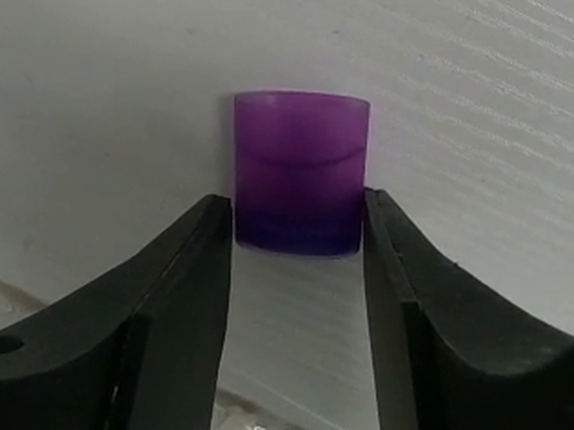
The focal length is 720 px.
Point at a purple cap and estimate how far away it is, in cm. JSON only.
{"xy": [300, 142], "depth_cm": 13.8}
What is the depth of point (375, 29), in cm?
14.4
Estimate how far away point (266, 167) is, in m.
0.139
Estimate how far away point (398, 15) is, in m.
0.143
